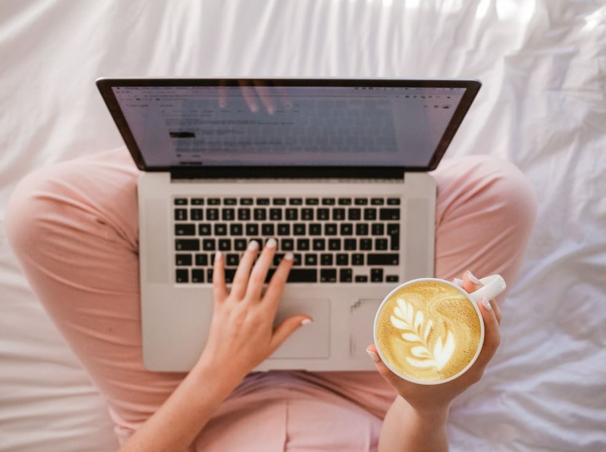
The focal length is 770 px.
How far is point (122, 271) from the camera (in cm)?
87.7
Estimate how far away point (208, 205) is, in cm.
86.8
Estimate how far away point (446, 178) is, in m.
0.901
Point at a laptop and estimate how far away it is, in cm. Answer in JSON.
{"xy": [284, 195], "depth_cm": 87.0}
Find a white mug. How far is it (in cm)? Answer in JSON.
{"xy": [473, 297], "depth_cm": 68.8}
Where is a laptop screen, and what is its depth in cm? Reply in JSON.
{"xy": [287, 122], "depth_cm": 81.7}
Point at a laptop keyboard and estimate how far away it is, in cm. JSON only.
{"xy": [295, 231], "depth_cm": 87.5}
